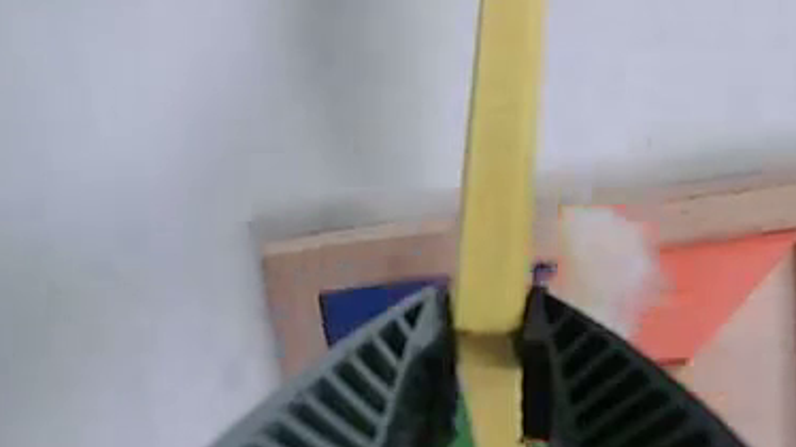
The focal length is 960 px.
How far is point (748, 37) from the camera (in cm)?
19.8
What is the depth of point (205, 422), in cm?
21.1
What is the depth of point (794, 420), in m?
0.216
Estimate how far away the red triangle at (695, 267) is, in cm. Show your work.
Actual size ≈ 2.0 cm
Opposite edges: (672, 246), (737, 307)
Size in the image = √((737 - 672)² + (307 - 246)²) = 89 px
Depth = focal length × actual size / size in the image = 960 × 2.0 / 89 = 21.6 cm
